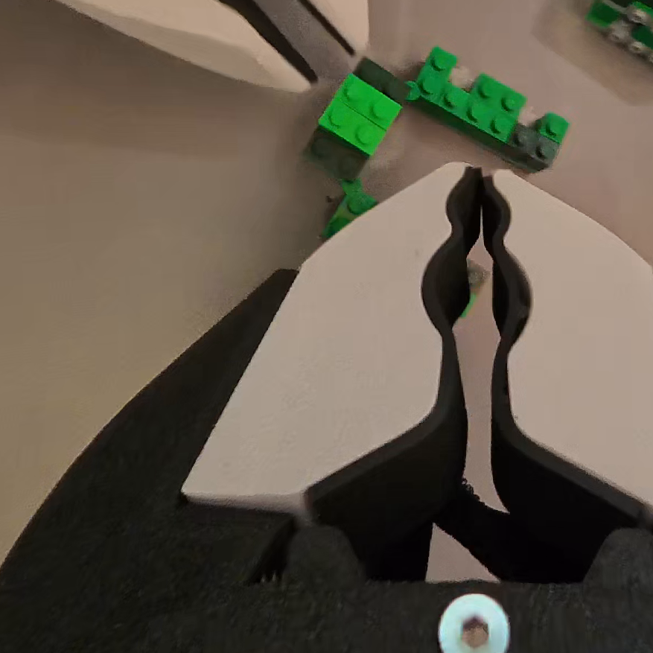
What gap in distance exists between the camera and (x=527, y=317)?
83 mm

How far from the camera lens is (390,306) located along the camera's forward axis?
8.9 cm

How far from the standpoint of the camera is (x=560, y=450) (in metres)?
0.067

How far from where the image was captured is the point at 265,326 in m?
0.091

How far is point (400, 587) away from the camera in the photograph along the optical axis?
0.188 ft

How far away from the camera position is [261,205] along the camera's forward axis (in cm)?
18.4

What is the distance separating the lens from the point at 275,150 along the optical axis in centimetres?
18.1

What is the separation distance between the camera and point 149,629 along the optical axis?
0.064 meters
